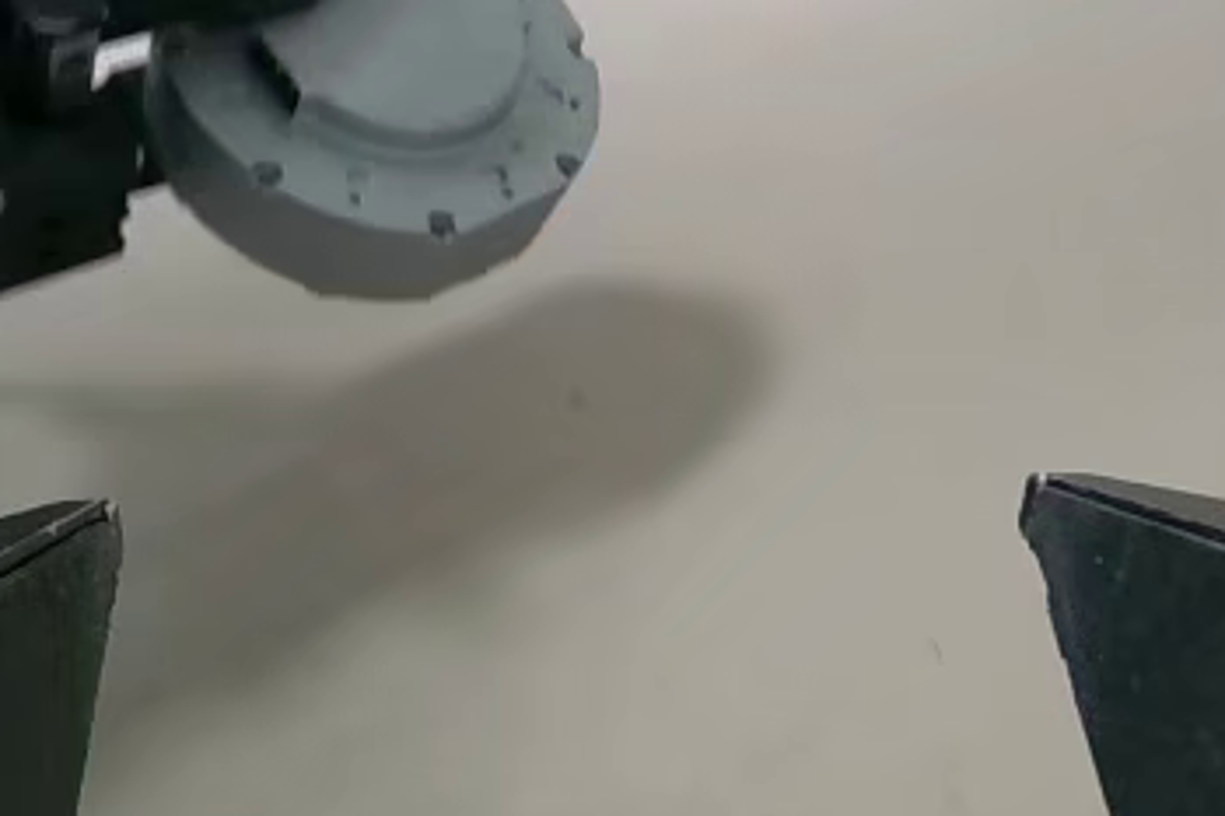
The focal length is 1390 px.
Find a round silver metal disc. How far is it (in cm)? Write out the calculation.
Location: (379, 141)
Edges: (302, 16), (502, 260)
Apparent size = sqrt((502 - 302)^2 + (260 - 16)^2) = 315 px
True size: about 6.0 cm
Distance from the camera = focal length * true size / apparent size = 1390 * 6.0 / 315 = 26.5 cm
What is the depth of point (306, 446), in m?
0.322
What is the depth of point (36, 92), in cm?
23.9
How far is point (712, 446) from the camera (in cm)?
30.3
